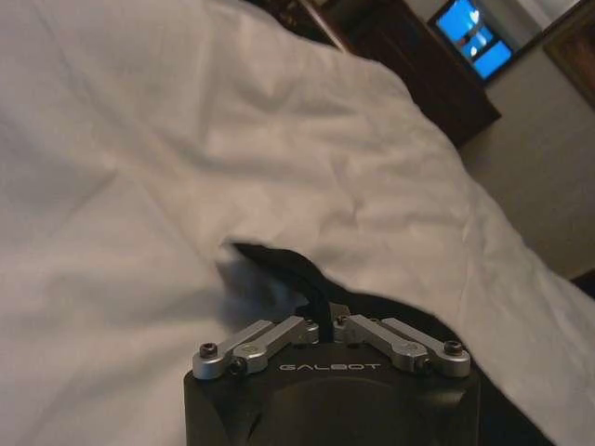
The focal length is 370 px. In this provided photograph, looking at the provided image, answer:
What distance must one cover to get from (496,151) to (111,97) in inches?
132.72

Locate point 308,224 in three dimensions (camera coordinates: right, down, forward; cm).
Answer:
(0.6, -0.4, 29.8)

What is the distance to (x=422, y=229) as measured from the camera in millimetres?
515

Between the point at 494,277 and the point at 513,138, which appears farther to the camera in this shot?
the point at 513,138

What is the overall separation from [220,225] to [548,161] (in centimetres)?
342.4

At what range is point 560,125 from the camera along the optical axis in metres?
2.830

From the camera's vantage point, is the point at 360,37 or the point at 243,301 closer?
the point at 243,301

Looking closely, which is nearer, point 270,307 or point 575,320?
point 270,307

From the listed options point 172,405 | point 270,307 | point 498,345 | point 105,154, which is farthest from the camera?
point 498,345

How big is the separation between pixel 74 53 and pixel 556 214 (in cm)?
362.7

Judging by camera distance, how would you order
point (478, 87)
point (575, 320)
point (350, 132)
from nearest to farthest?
point (350, 132) → point (575, 320) → point (478, 87)

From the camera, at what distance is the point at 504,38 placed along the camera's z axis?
2751 millimetres

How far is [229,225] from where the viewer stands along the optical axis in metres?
0.244

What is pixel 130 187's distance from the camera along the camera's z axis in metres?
0.198

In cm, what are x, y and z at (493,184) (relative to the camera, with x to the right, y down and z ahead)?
(164.5, -38.3, 313.2)

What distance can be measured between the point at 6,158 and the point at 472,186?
3.927 feet

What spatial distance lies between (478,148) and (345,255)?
10.501ft

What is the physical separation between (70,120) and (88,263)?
7.6 centimetres

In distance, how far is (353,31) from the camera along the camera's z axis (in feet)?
9.269

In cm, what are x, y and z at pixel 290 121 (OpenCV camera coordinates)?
(-1.2, -12.5, 42.7)

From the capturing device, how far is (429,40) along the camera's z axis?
2.541 metres

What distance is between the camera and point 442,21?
284.3 cm

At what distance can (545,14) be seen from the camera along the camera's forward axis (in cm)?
262.5
